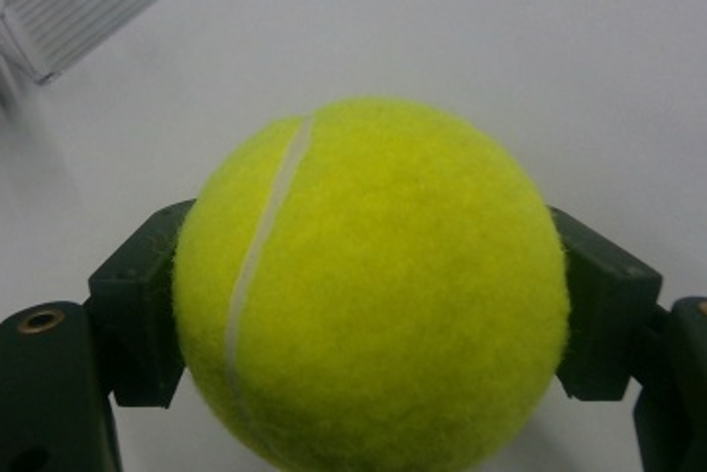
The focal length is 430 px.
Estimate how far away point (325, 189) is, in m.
0.062
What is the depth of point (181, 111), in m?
0.205
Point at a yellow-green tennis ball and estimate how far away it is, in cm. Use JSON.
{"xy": [372, 288], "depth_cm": 5.8}
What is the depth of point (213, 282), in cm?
6.3
